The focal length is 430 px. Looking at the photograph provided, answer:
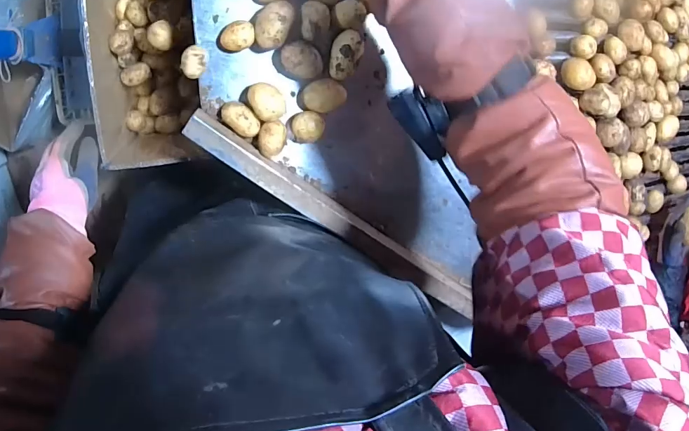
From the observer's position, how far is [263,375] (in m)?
0.19

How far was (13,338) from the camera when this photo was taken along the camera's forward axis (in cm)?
30.7

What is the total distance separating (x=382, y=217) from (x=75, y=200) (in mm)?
393

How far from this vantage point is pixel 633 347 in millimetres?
173

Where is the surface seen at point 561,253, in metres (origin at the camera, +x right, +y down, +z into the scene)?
(0.139, 0.029, 0.251)

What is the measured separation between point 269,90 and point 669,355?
0.46 metres

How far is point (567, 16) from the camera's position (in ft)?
1.85

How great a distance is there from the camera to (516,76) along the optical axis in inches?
12.00

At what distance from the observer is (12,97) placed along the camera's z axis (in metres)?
0.90

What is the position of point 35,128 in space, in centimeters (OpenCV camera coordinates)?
(-78.9, -19.9, 88.4)

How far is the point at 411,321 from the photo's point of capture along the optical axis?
0.23 metres

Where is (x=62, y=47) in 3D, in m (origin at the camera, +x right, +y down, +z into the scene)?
(-0.600, -0.345, 0.727)

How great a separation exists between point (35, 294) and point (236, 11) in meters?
0.39

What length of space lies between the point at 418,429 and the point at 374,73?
45.0cm

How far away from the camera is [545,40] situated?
0.53m

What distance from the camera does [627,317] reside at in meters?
0.20
